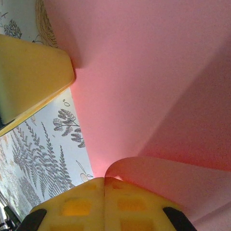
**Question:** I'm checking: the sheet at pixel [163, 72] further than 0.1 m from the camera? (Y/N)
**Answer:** N

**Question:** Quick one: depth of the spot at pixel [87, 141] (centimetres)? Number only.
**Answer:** 11.5

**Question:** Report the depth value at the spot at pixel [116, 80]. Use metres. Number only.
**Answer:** 0.085

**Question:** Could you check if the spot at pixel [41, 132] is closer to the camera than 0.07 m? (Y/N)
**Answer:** N

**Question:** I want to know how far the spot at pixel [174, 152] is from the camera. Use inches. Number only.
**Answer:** 3.0

